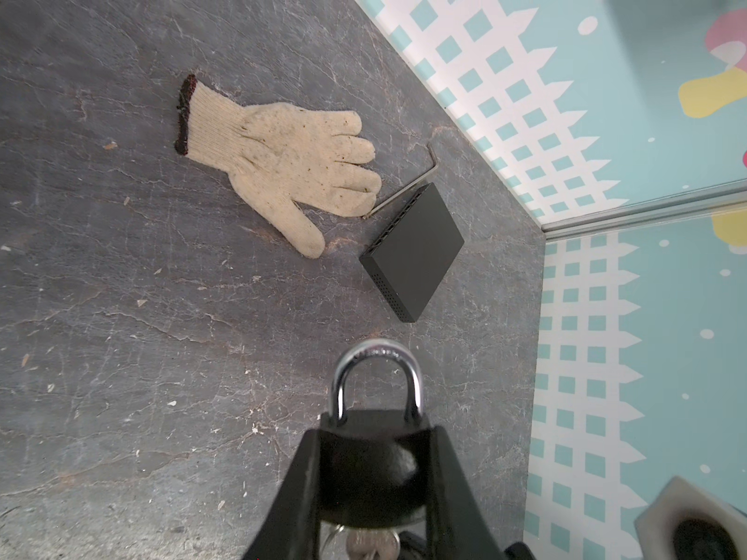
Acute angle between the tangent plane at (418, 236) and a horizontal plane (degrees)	1
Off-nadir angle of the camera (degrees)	40
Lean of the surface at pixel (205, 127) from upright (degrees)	85
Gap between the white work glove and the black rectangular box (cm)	2.9
